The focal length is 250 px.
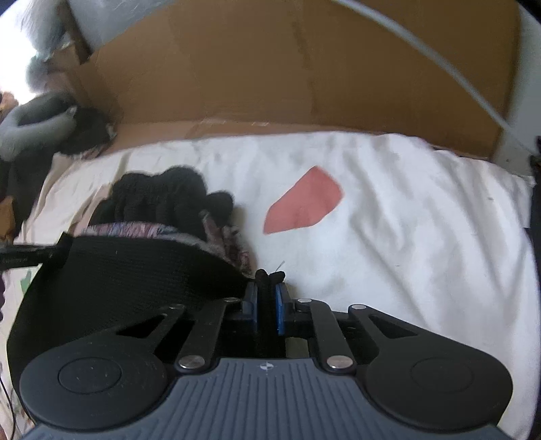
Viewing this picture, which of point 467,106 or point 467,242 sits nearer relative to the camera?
point 467,242

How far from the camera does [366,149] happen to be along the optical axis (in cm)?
22.5

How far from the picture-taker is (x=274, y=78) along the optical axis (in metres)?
0.273

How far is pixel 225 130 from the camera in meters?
0.350

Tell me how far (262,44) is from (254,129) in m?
0.121

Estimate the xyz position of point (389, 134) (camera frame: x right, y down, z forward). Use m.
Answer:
(0.119, -0.098, 0.224)

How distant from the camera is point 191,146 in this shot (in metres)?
0.311

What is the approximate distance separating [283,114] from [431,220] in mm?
233

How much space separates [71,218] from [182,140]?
0.207m

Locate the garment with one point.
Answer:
(162, 199)

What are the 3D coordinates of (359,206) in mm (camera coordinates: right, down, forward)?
(71, -20, 196)

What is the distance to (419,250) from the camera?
6.33 inches

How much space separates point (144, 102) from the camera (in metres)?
0.423

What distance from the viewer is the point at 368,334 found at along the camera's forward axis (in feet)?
0.219

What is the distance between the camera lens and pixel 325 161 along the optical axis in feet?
0.770

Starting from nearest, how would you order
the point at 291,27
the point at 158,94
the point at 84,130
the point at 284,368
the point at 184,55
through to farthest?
the point at 284,368 → the point at 291,27 → the point at 184,55 → the point at 158,94 → the point at 84,130

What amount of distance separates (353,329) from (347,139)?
0.212 meters

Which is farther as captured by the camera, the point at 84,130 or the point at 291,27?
the point at 84,130
